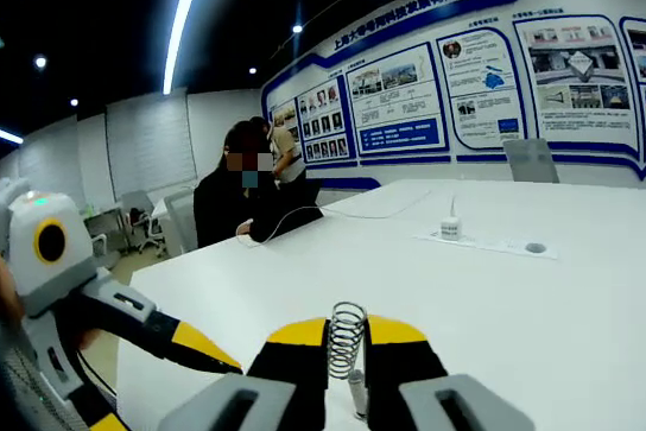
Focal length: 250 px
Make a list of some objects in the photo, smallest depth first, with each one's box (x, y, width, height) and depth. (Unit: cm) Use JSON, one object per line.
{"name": "silver metal cylinder", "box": [348, 369, 20, 51], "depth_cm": 13.2}
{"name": "gray office chair", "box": [164, 189, 33, 67], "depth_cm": 108.5}
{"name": "gray office chair", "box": [504, 139, 55, 44], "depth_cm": 109.3}
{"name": "white window blind", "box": [106, 90, 90, 109], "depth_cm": 329.4}

